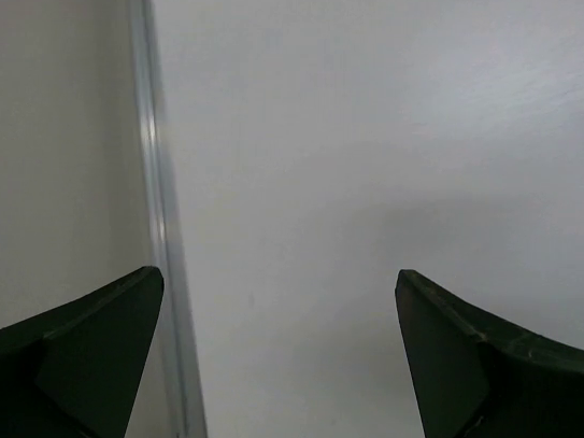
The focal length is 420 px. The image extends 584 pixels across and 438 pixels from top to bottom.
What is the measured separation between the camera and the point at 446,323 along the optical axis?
0.099m

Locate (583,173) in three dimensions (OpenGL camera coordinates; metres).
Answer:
(0.211, 0.033, -0.303)

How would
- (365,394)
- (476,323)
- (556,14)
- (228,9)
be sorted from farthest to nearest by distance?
(228,9)
(365,394)
(556,14)
(476,323)

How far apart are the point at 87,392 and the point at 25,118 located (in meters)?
0.411

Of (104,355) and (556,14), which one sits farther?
(556,14)

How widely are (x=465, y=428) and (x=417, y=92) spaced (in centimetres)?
30.9

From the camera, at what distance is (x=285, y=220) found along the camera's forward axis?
410mm

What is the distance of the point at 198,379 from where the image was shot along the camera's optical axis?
482mm

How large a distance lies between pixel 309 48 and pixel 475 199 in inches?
7.84

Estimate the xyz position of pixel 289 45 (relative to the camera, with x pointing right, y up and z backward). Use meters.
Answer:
(-0.002, 0.162, -0.398)

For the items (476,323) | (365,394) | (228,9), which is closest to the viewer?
(476,323)

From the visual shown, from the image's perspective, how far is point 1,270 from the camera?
386mm

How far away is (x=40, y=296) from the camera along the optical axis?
416 mm

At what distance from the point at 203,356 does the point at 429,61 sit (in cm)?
37.1

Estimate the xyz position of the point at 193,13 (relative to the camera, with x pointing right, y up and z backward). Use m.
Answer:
(-0.103, 0.214, -0.443)

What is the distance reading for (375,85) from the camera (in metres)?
0.365

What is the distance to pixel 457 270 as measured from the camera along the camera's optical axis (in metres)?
0.345

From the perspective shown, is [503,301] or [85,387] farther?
[503,301]

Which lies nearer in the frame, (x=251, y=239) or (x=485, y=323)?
(x=485, y=323)

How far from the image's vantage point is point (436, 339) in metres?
0.107

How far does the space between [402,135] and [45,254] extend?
36.6cm

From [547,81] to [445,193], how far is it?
0.107m

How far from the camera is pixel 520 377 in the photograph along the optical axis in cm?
6.7
